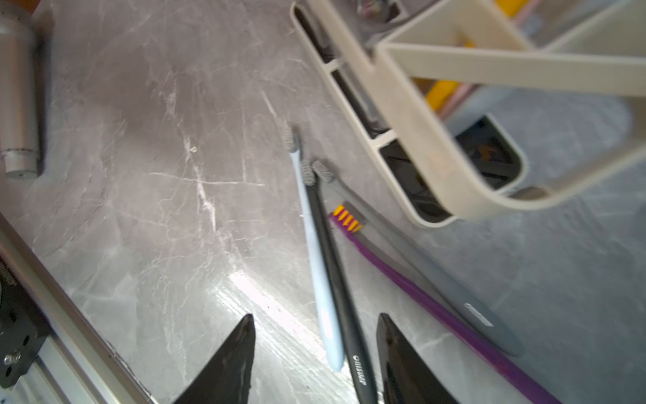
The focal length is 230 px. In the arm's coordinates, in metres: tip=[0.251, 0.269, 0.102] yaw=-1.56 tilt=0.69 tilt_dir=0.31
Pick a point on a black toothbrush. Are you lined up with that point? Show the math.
Black toothbrush: at (335, 279)
Where the gripper would land, going straight down: (343, 288)
Gap right in the image ≈ -0.005 m
Gap up in the image ≈ 0.006 m
Image right, in the arm's axes = (cos(yaw), sin(yaw)) = (cos(-1.56), sin(-1.56)) = (0.011, -1.000)
Image up, in the arm's axes = (-sin(yaw), cos(yaw)) = (1.000, 0.011)
Move = gap right × image right + gap up × image up = -0.005 × (0.011, -1.000) + 0.006 × (1.000, 0.011) = (0.006, 0.005) m
Target = tip + move = (0.251, 0.269) + (0.006, 0.005) = (0.257, 0.274) m
Distance to move = √(0.006² + 0.005²) = 0.008 m
Lined up (within 0.02 m)? 0.008 < 0.02, so yes
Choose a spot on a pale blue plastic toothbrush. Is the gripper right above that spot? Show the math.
Pale blue plastic toothbrush: at (315, 251)
Where the gripper would land, going straight down: (343, 288)
Gap right in the image ≈ -0.023 m
Gap up in the image ≈ 0.026 m
Image right, in the arm's axes = (cos(yaw), sin(yaw)) = (cos(-1.56), sin(-1.56)) = (0.011, -1.000)
Image up, in the arm's axes = (-sin(yaw), cos(yaw)) = (1.000, 0.011)
Move = gap right × image right + gap up × image up = -0.023 × (0.011, -1.000) + 0.026 × (1.000, 0.011) = (0.026, 0.023) m
Target = tip + move = (0.251, 0.269) + (0.026, 0.023) = (0.277, 0.292) m
Distance to move = √(0.026² + 0.023²) = 0.035 m
Lined up (within 0.02 m)? 0.035 ≥ 0.02, so no
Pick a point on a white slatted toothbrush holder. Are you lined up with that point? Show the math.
White slatted toothbrush holder: at (419, 132)
Where the gripper would land, going straight down: (343, 288)
Gap right in the image ≈ 0.043 m
Gap up in the image ≈ 0.070 m
Image right, in the arm's axes = (cos(yaw), sin(yaw)) = (cos(-1.56), sin(-1.56)) = (0.011, -1.000)
Image up, in the arm's axes = (-sin(yaw), cos(yaw)) = (1.000, 0.011)
Move = gap right × image right + gap up × image up = 0.043 × (0.011, -1.000) + 0.070 × (1.000, 0.011) = (0.070, -0.042) m
Target = tip + move = (0.251, 0.269) + (0.070, -0.042) = (0.321, 0.227) m
Distance to move = √(0.070² + (-0.042)²) = 0.082 m
Lined up (within 0.02 m)? 0.082 ≥ 0.02, so no
